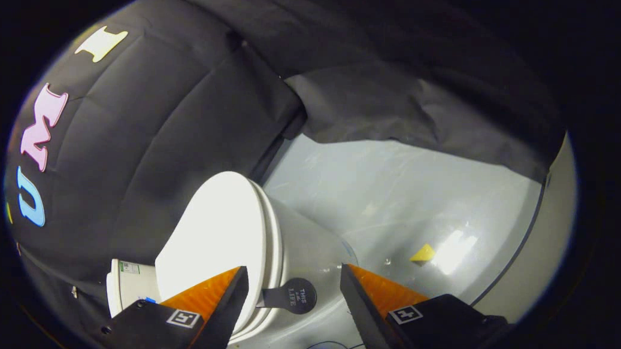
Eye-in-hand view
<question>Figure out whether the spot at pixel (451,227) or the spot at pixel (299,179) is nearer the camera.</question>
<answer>the spot at pixel (451,227)</answer>
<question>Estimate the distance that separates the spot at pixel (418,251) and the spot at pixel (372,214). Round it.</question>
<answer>0.23m</answer>
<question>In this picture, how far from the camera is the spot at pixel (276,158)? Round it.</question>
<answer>1.04m</answer>
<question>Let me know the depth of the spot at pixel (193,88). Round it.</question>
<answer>0.56m</answer>
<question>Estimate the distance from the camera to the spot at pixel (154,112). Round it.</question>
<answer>0.49m</answer>
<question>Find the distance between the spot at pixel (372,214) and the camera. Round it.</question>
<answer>0.65m</answer>
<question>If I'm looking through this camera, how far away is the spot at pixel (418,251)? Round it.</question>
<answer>0.47m</answer>
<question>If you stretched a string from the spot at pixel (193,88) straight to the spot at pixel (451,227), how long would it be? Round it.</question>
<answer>1.00m</answer>
